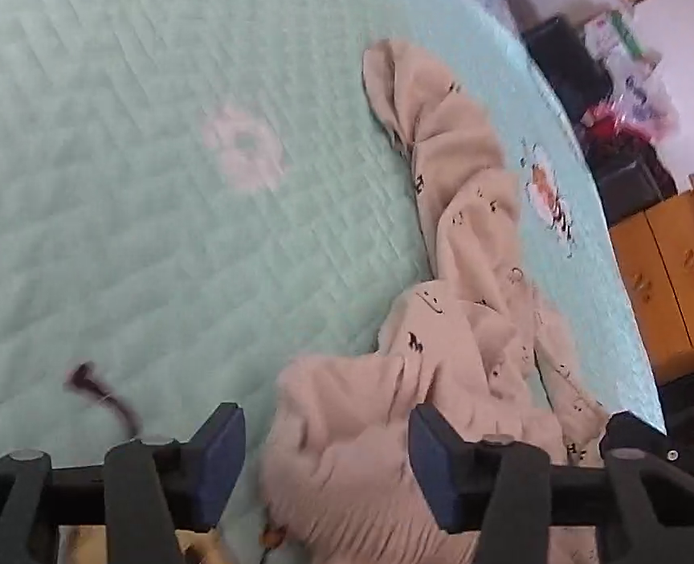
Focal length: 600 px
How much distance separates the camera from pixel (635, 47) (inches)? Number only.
77.6
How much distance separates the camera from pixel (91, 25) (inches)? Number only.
7.9
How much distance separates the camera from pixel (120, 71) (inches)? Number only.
8.1
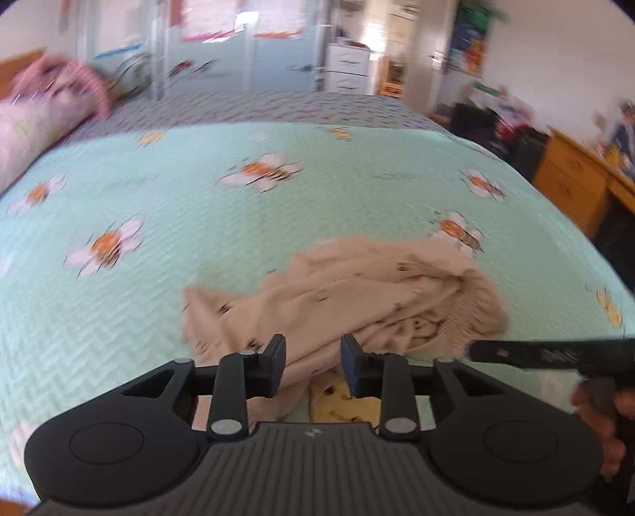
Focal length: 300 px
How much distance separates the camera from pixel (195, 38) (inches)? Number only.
61.0
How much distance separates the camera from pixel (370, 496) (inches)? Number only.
1.7
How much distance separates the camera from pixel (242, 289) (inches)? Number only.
12.6
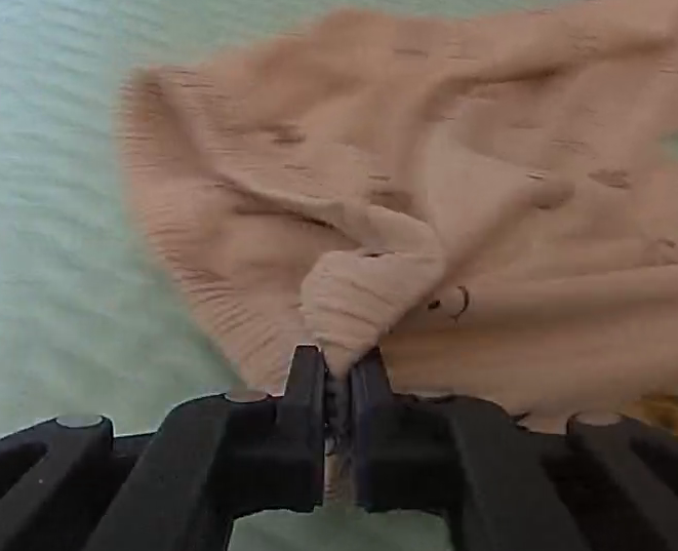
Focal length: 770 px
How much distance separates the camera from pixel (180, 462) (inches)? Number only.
3.5
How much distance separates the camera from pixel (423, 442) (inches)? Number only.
4.1
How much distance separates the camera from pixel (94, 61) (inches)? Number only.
13.7
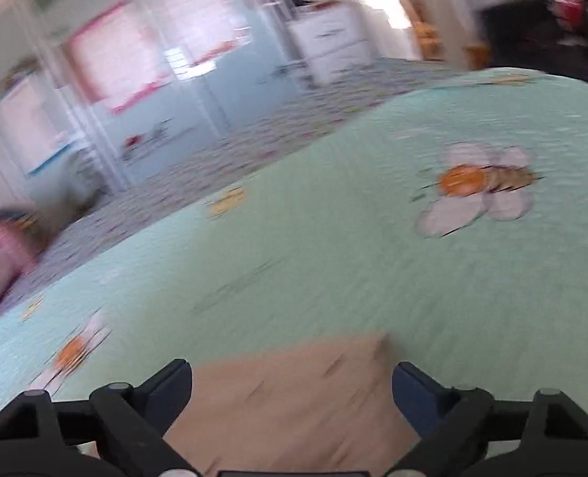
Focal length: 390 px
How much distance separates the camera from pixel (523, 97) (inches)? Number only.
19.2
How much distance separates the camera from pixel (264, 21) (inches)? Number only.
78.3
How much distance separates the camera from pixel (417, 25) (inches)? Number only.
136.7
